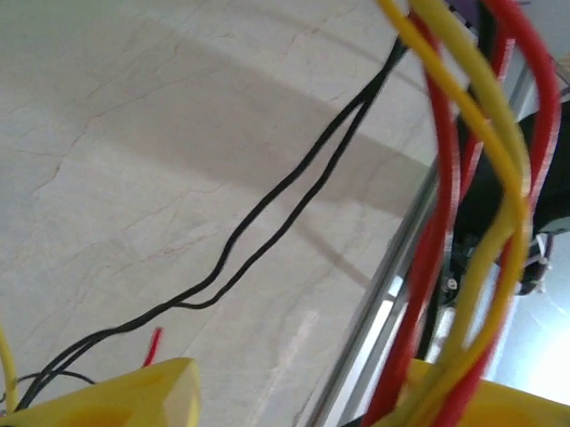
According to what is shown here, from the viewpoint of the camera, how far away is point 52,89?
0.299 m

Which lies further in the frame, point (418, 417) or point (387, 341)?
point (387, 341)

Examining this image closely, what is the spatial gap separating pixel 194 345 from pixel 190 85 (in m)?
0.202

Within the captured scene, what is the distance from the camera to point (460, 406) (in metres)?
0.062

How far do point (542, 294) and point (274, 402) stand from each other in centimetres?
30.8

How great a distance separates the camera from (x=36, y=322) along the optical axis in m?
0.253

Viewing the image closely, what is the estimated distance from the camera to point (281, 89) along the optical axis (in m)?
0.379

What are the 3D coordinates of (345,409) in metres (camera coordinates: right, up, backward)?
(0.045, -0.145, -0.311)

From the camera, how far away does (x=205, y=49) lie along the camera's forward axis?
1.182ft

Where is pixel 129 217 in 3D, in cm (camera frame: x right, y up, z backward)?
(-10.7, -0.3, -29.4)

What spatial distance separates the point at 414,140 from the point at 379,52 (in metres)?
0.101

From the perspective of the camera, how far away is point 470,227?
38.1 centimetres

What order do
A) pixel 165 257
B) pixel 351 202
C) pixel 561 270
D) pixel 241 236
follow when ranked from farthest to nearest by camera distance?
pixel 561 270 > pixel 351 202 > pixel 241 236 > pixel 165 257

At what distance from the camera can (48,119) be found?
0.292 m

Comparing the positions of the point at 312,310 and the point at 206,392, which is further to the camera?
the point at 312,310

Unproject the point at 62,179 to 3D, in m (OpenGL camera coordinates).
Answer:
(-0.148, 0.023, -0.284)

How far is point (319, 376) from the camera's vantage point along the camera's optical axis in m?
0.312

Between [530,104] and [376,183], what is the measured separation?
278mm

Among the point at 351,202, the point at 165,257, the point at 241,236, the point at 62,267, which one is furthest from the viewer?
the point at 351,202

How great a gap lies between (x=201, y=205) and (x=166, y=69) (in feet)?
0.378

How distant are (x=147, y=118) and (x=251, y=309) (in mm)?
162

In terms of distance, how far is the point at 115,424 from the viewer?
0.227 feet

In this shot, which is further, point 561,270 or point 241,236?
point 561,270
